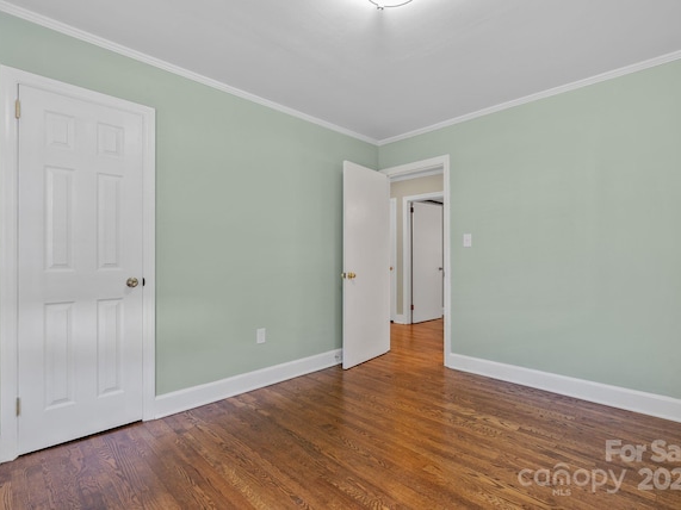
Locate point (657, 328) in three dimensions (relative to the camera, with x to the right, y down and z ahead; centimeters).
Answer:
(225, 52, 252)

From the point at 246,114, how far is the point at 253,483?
2.68m

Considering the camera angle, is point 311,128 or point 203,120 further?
point 311,128

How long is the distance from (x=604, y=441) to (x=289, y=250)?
2689mm

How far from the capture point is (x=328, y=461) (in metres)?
2.00

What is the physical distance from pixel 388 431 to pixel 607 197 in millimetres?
2383

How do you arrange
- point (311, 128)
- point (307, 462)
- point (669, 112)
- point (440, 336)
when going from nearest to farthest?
point (307, 462), point (669, 112), point (311, 128), point (440, 336)

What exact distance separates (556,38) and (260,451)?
313 cm

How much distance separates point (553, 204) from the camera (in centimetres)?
300

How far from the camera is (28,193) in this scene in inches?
82.1

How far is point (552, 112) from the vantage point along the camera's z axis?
3.00m

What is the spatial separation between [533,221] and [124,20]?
3291 millimetres

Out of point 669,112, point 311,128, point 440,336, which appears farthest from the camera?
point 440,336

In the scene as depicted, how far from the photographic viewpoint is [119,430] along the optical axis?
2.37 meters

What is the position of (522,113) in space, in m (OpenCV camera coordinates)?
(1.62, -1.25, 3.17)

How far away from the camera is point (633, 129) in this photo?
2.61m

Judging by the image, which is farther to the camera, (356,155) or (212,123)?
(356,155)

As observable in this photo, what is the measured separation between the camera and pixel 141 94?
8.24 feet

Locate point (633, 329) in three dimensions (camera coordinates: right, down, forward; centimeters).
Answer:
(215, 55, 261)

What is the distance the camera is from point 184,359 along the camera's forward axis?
270cm

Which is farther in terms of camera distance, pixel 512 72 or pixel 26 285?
pixel 512 72

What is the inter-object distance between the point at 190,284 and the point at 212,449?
1.16 metres

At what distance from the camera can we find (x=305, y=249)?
3548 mm
